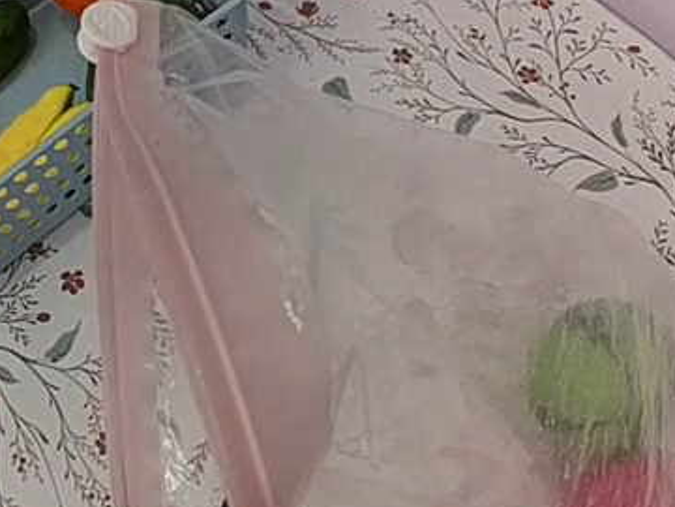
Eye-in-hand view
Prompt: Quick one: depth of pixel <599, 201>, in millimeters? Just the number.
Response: 384

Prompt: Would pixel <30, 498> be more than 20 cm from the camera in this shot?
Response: yes

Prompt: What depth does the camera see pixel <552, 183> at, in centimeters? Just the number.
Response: 38.8

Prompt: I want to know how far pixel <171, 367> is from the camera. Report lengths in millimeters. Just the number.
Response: 352

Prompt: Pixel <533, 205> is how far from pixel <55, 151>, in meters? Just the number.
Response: 0.285

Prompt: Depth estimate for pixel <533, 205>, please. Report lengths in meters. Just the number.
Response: 0.383

